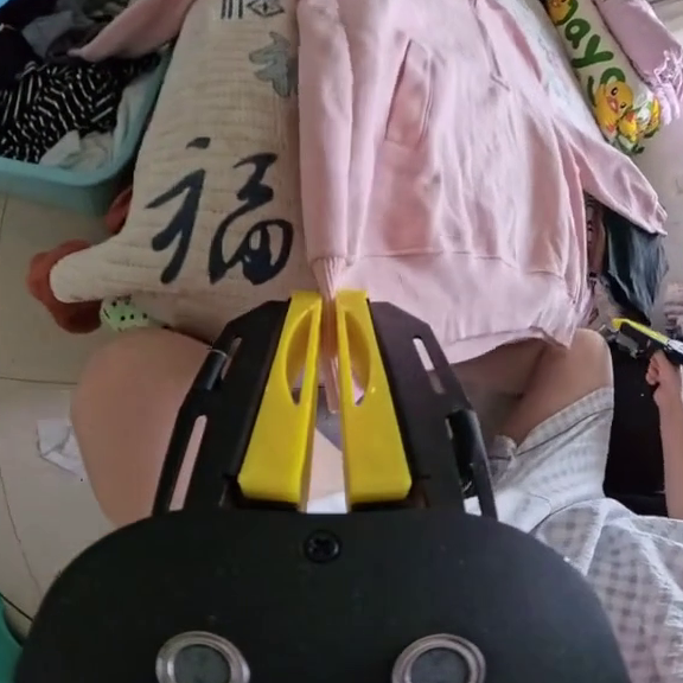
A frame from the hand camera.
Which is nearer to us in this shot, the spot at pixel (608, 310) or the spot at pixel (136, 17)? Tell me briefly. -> The spot at pixel (136, 17).
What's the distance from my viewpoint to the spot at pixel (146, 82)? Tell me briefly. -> Roughly 0.36 m.
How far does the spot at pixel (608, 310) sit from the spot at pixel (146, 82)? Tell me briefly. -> I get 1.13 m.
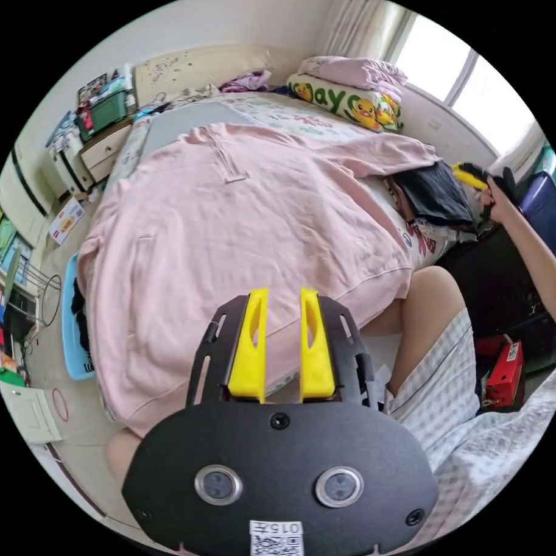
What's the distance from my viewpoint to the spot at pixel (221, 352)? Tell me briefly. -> Roughly 0.07 m.
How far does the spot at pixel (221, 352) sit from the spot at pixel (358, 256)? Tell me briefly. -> I get 0.27 m.
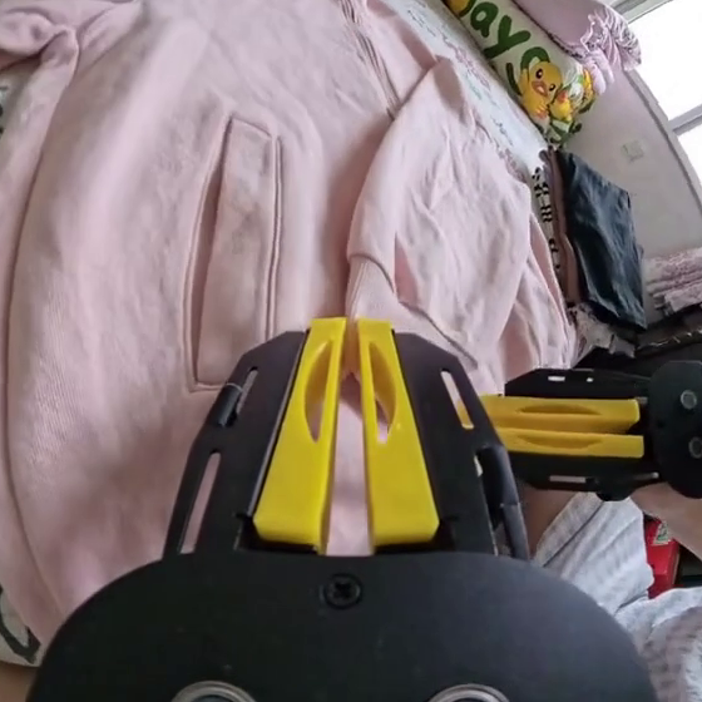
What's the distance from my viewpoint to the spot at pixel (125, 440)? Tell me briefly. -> Roughly 0.12 m.
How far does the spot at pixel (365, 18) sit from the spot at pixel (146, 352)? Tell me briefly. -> I get 0.55 m.
